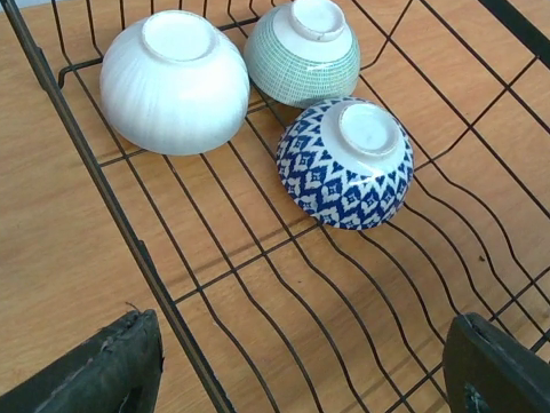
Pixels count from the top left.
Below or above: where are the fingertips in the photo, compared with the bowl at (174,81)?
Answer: Below.
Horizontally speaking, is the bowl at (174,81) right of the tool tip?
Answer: Nope.
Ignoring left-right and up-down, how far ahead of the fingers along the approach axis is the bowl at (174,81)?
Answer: 238 millimetres.
